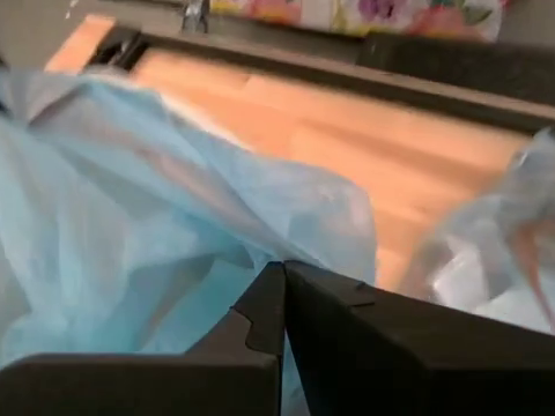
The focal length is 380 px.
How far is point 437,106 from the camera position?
1.551ft

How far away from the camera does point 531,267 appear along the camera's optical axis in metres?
0.29

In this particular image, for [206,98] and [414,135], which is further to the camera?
[206,98]

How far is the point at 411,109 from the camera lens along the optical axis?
485mm

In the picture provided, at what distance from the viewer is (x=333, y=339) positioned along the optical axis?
6.3 cm

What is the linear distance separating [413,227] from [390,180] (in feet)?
0.20

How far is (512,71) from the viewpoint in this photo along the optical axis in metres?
0.78

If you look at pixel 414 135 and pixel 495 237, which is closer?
pixel 495 237

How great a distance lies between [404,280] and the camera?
39.6cm

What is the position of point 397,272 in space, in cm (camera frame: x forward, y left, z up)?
(40.0, -12.4, -6.7)

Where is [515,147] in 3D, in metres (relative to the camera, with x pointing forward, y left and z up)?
(0.441, -0.266, 0.068)

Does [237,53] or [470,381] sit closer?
[470,381]

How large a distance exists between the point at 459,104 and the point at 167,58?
1.457ft

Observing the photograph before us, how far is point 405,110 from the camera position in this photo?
1.594 ft

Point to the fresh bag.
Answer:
(263, 253)

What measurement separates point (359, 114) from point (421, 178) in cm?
11.7

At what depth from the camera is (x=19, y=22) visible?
2.21m

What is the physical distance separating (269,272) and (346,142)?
406 millimetres
